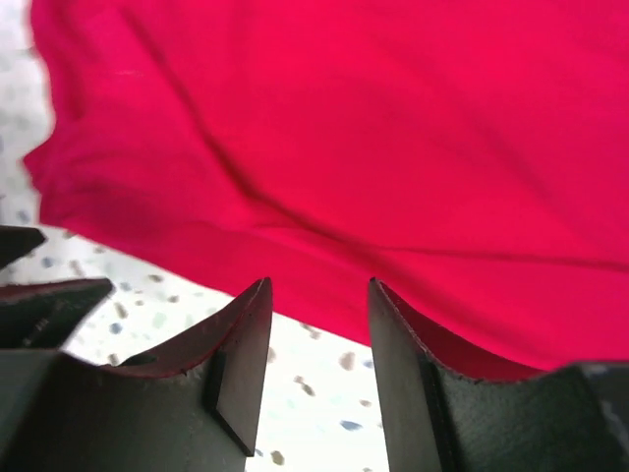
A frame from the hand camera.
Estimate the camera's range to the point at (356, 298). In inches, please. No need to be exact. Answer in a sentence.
The point at (356, 298) sits about 11 inches away.
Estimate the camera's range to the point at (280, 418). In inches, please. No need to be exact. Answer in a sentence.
The point at (280, 418) sits about 14 inches away.
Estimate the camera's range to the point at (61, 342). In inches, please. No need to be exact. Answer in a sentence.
The point at (61, 342) sits about 10 inches away.
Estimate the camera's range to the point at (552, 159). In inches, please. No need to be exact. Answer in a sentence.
The point at (552, 159) sits about 9 inches away.
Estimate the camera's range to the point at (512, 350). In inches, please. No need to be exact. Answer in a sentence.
The point at (512, 350) sits about 10 inches away.
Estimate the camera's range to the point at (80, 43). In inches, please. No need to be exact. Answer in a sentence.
The point at (80, 43) sits about 12 inches away.
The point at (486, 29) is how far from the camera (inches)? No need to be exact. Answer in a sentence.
I'd say 8 inches.
